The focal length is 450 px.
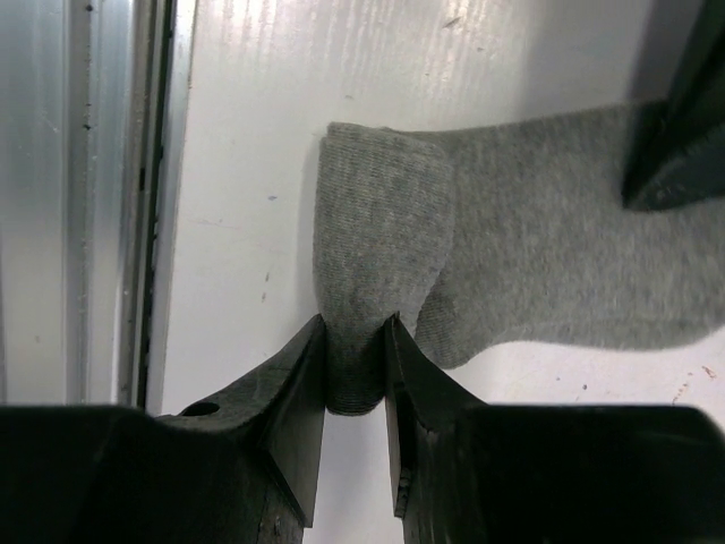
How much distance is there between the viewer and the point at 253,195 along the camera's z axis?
0.496 feet

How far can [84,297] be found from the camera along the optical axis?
158 millimetres

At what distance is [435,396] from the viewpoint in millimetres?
81

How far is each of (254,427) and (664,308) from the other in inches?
6.86

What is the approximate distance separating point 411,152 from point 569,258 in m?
0.07

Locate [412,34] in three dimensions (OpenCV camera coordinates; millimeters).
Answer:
(13, -73, 138)

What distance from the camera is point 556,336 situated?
178 mm

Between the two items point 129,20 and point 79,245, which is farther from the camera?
point 79,245

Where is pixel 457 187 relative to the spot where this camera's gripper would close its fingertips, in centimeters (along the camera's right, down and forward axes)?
(3.4, -4.6, 0.2)

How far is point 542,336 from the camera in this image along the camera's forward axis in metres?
0.18

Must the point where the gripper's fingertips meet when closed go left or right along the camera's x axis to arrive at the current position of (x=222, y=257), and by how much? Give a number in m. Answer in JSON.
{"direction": "left", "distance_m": 0.048}

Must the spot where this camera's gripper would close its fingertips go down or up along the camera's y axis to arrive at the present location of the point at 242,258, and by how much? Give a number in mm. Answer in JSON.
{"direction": "up", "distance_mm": 22}

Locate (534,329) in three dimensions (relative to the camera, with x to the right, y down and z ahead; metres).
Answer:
(0.064, 0.023, 0.174)

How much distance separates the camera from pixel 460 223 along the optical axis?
6.09 inches

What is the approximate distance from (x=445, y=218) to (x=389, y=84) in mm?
47

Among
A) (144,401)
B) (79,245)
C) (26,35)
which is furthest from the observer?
(144,401)

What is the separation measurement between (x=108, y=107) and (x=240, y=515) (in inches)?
5.18

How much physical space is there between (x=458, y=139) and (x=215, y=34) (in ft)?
0.27

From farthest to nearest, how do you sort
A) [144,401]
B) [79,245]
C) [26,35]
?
1. [144,401]
2. [79,245]
3. [26,35]

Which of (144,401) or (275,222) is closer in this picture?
(275,222)

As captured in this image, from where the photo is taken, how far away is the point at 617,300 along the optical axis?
172mm

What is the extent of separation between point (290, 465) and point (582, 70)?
146 mm

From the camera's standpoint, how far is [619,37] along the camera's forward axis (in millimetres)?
142

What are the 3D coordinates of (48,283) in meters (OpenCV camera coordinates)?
(-0.114, 0.005, 0.155)

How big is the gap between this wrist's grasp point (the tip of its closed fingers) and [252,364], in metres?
0.05

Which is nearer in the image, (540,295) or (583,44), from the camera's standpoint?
(583,44)

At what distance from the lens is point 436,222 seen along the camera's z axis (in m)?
0.15
